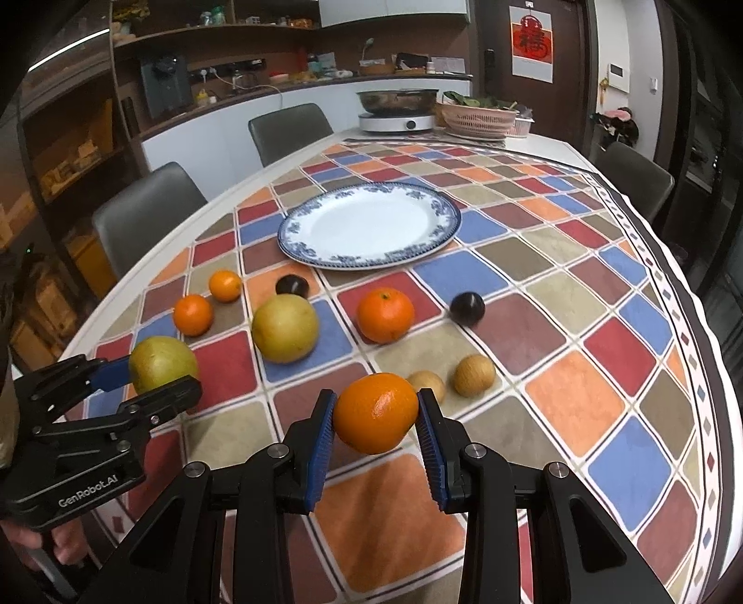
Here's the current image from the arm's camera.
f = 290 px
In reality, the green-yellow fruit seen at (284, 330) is 4.7 centimetres wide.
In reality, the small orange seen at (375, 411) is 2.9 centimetres wide.
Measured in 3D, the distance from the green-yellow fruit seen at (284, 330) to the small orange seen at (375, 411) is 10.1 centimetres.
